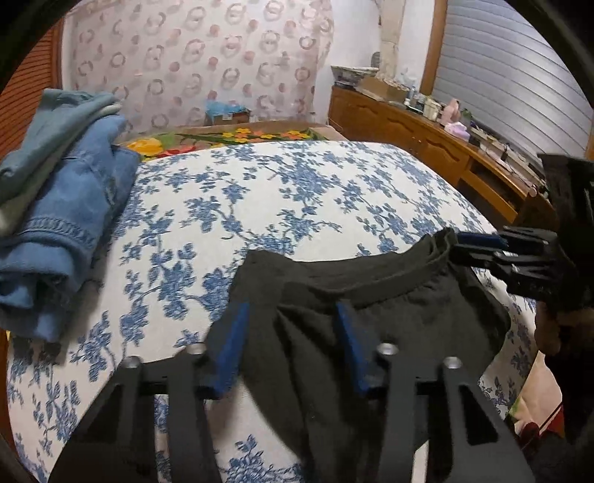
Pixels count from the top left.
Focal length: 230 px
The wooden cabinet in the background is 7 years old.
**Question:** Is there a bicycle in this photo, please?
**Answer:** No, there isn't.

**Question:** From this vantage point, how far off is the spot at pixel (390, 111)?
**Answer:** The camera is 1.329 m from the spot at pixel (390, 111).

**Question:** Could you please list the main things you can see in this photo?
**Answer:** I can see a dark garment, a pile of folded clothes, a floral-patterned cloth, a wooden cabinet with items on top, a patterned curtain, window blinds and robotic grippers.

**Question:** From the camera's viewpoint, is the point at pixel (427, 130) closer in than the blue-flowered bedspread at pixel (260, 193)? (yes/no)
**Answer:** No

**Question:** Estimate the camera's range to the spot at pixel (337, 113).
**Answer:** Somewhere near 1.894 m.

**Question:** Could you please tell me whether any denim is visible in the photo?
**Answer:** Yes, there is.

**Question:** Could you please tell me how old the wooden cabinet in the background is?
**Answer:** The wooden cabinet is 7 years old.

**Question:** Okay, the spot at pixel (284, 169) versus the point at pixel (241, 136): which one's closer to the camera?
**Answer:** The closer one is the spot at pixel (284, 169).

